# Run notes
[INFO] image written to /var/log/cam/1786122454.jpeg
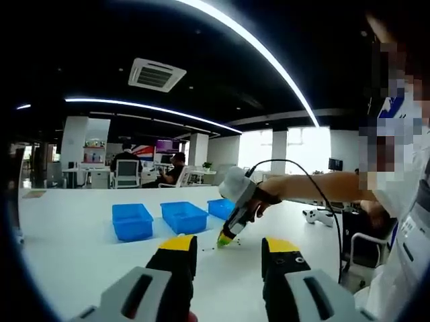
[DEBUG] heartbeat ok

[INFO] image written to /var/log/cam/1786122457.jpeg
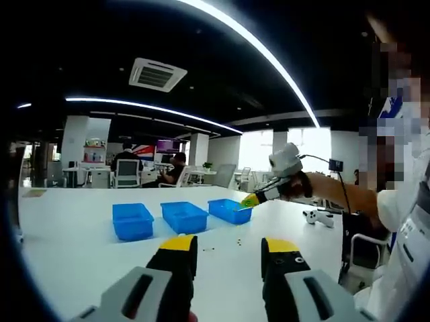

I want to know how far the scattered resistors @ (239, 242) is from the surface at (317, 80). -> Roughly 3.07 m
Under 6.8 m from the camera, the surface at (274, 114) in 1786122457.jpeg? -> Yes
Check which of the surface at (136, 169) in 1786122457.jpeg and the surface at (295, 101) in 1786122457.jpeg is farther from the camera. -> The surface at (295, 101) in 1786122457.jpeg
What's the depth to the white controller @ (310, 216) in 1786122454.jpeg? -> Roughly 0.52 m
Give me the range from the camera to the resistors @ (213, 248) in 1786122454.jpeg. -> Roughly 0.33 m
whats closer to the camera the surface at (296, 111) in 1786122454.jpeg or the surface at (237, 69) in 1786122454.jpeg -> The surface at (237, 69) in 1786122454.jpeg
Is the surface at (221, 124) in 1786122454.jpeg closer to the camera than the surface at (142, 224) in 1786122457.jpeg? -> No
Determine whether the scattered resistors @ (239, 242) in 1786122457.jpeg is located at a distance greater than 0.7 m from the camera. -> No
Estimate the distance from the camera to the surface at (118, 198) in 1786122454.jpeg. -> Roughly 0.62 m
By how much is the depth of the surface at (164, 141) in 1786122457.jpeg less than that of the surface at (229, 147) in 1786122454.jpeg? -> 2.51 m
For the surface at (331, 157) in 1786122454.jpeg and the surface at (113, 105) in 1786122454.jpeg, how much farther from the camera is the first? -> Roughly 0.70 m
